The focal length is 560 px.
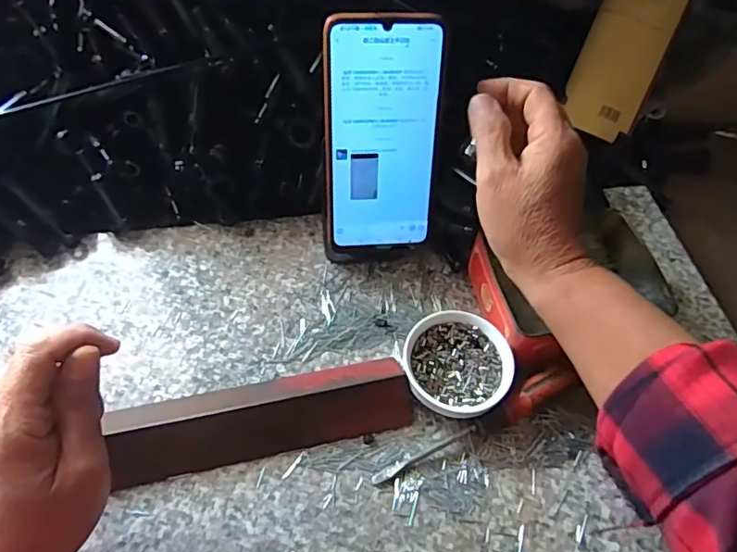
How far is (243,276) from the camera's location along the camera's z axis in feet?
1.423

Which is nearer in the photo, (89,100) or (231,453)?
(231,453)

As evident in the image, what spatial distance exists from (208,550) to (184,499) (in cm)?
3.3

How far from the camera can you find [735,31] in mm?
496

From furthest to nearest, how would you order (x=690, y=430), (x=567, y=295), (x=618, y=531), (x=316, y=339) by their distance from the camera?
(x=316, y=339)
(x=618, y=531)
(x=567, y=295)
(x=690, y=430)

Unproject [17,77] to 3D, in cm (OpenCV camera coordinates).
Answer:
(-26.9, -15.2, 43.2)

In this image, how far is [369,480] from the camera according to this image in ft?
1.156

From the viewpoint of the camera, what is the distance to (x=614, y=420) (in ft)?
0.963

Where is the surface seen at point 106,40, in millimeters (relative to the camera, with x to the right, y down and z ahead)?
(-200, -179, 428)

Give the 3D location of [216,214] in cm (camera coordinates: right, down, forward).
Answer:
(-12.2, -5.0, 45.4)

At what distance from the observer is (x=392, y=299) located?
1.410 ft

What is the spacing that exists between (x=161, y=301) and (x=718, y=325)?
1.395 feet

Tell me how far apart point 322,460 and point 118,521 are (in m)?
0.122

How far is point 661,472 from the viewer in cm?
27.2

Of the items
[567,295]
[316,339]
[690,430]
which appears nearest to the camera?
[690,430]

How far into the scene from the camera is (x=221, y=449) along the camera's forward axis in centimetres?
34.7

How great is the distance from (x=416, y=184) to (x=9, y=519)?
0.300 meters

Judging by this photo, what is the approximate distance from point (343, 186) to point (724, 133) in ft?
1.561

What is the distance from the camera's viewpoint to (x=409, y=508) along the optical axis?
1.129ft

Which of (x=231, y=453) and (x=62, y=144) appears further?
(x=62, y=144)

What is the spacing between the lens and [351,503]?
0.344 meters

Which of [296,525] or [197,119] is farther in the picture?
[197,119]
